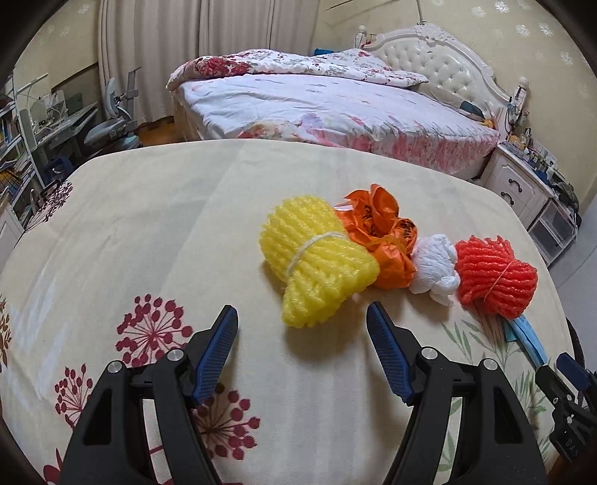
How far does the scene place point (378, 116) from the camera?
47.5 centimetres

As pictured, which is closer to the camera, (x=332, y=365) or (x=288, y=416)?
(x=288, y=416)

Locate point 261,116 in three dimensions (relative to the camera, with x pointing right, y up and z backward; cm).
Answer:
(-7.7, 26.0, -38.3)

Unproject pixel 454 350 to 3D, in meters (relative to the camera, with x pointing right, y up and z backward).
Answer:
(0.103, -0.068, -0.119)

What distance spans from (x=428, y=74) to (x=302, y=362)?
233.5cm

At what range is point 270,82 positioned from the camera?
2.135 ft

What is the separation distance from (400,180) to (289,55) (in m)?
1.755

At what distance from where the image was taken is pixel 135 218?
0.554 ft

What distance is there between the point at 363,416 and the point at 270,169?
22.5cm

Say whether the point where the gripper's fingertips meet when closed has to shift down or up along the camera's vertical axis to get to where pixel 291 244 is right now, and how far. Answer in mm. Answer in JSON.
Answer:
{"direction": "up", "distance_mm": 38}

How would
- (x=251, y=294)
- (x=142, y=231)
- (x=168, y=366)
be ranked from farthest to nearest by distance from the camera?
(x=142, y=231) → (x=251, y=294) → (x=168, y=366)

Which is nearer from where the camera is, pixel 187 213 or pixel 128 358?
pixel 128 358

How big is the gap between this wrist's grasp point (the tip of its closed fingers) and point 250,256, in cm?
5.3

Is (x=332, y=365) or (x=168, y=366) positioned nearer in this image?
(x=168, y=366)

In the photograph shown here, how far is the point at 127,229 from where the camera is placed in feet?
0.523

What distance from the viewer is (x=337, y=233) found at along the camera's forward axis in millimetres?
121

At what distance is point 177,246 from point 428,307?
18.9 centimetres

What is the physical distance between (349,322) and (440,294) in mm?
64

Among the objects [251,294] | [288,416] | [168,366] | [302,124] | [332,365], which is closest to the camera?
[168,366]

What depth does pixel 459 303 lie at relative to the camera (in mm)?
142

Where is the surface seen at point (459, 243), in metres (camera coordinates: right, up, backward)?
(0.123, 0.006, -0.149)

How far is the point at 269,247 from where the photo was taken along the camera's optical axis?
131mm

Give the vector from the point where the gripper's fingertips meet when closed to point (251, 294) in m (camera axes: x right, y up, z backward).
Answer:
(-0.031, 0.008, -0.006)

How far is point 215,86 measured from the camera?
0.611 m

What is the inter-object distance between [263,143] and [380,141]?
1.039 ft

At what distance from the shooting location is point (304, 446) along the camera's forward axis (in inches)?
3.26

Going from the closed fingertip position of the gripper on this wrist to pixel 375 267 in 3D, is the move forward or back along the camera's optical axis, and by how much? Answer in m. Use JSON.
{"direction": "back", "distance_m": 0.024}
